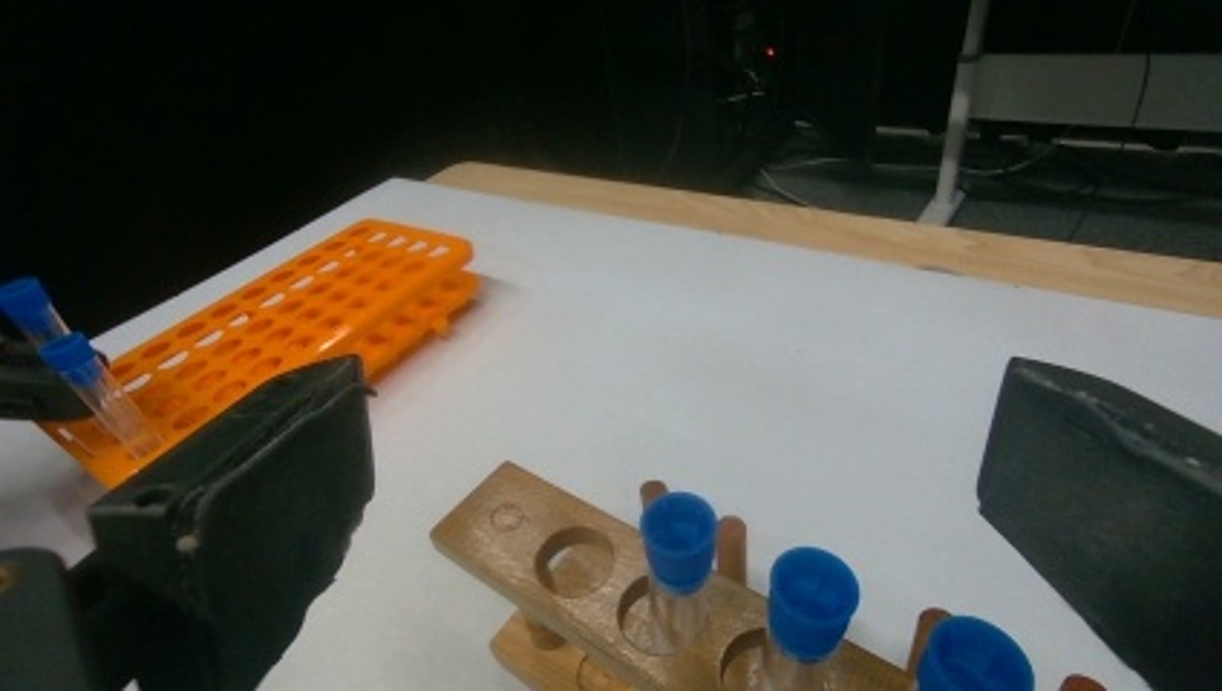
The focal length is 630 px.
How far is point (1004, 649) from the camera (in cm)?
10.8
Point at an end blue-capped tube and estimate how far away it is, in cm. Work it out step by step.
Location: (972, 657)
Edges: (926, 653), (1021, 653)
Size in the image = 1021 − 926 = 95 px
Physical size ≈ 1.6 cm
Distance from the camera = focal length × physical size / size in the image = 630 × 1.6 / 95 = 10.6 cm
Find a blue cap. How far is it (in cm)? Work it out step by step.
Location: (817, 594)
Edges: (770, 604), (857, 604)
Size in the image = 857 − 770 = 87 px
Physical size ≈ 1.6 cm
Distance from the camera = focal length × physical size / size in the image = 630 × 1.6 / 87 = 11.6 cm
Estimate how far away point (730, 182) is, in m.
1.860
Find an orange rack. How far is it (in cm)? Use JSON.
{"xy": [370, 292], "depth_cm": 39.4}
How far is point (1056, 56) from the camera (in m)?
1.379
